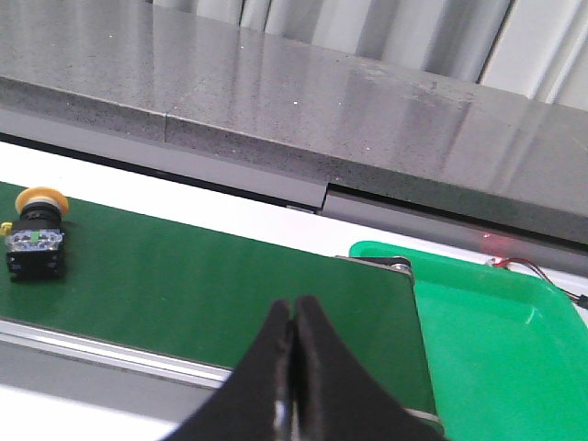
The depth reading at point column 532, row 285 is 53.8 cm.
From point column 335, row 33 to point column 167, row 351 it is 93.9 cm.
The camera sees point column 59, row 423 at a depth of 32.2 cm.
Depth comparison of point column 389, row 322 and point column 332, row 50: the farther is point column 332, row 50.
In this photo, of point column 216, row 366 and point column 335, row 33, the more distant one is point column 335, row 33.
